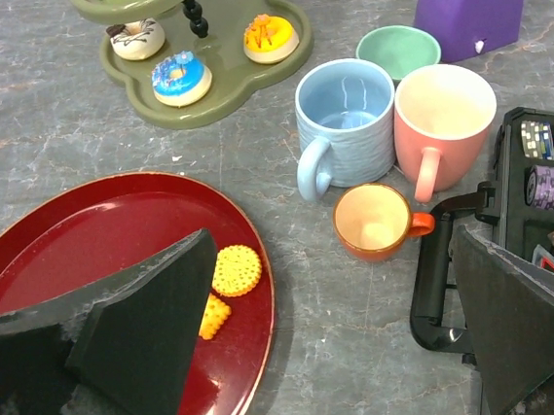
If the blue mug at (346,88) were nudged slightly to the right in the image, would the gap between it and the pink mug at (446,98) in the photo shrink?
(1) no
(2) yes
-> 2
From the camera's own point of view, is the pink mug at (446,98) toward its left or right?
(1) right
(2) left
-> 1
